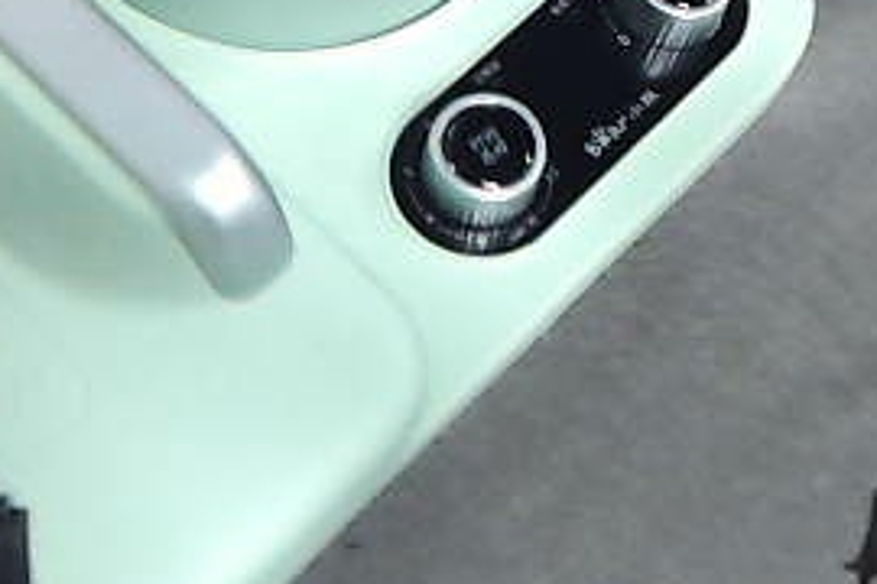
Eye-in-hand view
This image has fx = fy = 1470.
Relative to the camera, the knob at pixel (482, 154) sits at a depth of forty centimetres.
The breadth of the knob at pixel (482, 154) is about three centimetres.
